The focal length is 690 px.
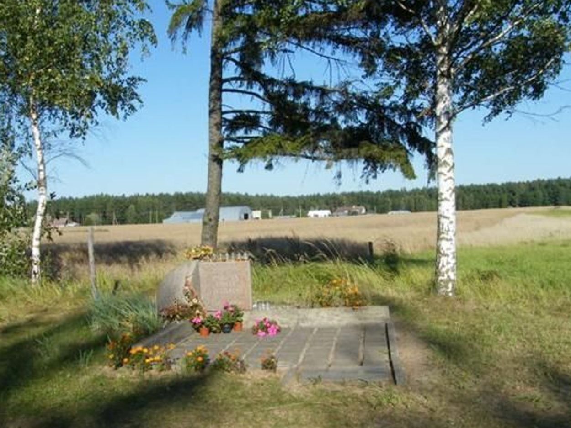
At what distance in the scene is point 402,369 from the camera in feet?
20.6

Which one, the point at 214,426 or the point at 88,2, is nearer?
the point at 214,426

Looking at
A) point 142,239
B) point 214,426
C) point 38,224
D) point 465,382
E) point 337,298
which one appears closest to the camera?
point 214,426

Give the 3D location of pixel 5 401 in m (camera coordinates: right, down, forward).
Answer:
(-2.33, 1.57, 5.73)

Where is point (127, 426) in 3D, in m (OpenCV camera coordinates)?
(-1.15, 1.54, 5.01)

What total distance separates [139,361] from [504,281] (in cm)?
712

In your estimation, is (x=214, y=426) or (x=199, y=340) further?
(x=199, y=340)

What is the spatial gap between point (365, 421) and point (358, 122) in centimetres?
1081

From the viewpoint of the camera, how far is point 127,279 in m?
14.7

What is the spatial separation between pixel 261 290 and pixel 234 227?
1597 inches

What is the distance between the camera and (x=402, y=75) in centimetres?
1232

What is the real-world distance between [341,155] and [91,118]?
5.23 m

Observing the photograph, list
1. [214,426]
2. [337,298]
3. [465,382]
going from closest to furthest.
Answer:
1. [214,426]
2. [465,382]
3. [337,298]

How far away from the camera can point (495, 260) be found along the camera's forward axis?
2221 cm

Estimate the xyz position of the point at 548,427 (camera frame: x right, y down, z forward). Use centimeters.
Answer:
(180, 146, 478)

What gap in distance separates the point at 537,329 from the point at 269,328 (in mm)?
3120

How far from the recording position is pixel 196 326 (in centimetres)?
878

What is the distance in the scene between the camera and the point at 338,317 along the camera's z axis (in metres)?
9.19

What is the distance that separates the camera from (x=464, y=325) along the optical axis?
844 cm

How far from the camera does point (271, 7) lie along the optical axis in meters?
13.2

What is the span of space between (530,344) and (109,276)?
10.6 meters

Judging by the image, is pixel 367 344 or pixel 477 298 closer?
pixel 367 344

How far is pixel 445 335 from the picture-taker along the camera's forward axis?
25.9 feet
